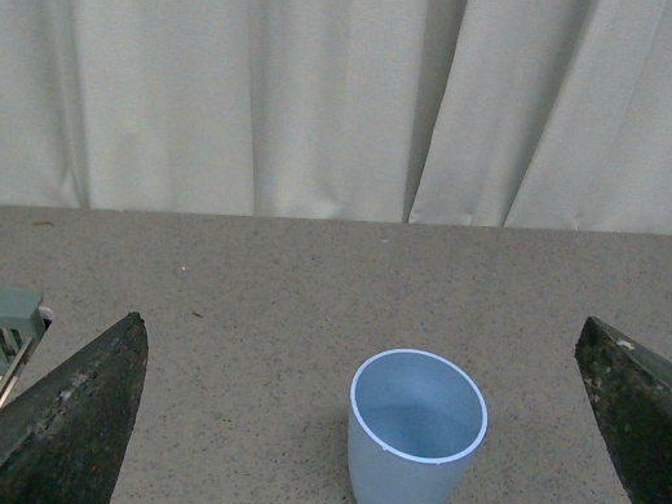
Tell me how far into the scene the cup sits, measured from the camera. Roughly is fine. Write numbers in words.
Three hundred sixty-four millimetres.
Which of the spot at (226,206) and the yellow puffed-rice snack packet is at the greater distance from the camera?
Not in the image.
